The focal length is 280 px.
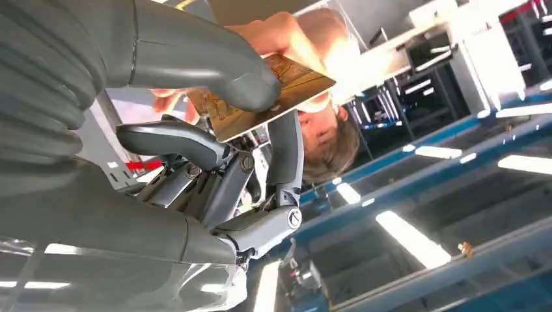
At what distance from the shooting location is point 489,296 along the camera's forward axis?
1.804m

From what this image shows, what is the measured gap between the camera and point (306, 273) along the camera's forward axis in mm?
2055

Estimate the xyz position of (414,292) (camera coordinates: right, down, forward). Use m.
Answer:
(1.054, 1.023, 2.127)

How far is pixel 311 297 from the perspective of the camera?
207.4 cm

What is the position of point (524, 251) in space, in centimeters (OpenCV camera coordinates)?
(175.9, 66.1, 197.5)

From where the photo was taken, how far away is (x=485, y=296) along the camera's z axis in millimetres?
1808

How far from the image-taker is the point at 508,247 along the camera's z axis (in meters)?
1.993

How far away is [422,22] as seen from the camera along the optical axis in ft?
7.048

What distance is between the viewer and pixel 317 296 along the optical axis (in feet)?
6.759

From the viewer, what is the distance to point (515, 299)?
1787mm

